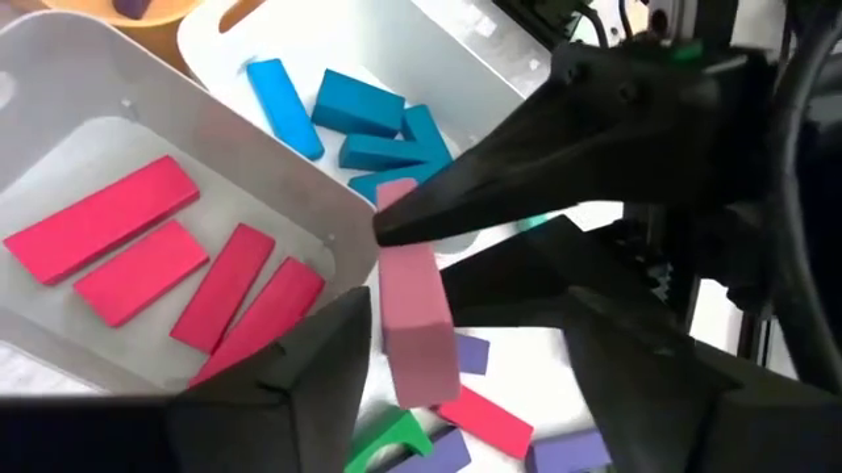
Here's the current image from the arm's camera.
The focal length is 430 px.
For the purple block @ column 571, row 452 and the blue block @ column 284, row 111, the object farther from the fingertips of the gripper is the purple block.
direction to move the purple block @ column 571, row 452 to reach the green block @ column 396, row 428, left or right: left
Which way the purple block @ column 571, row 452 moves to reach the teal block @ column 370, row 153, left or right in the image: left.
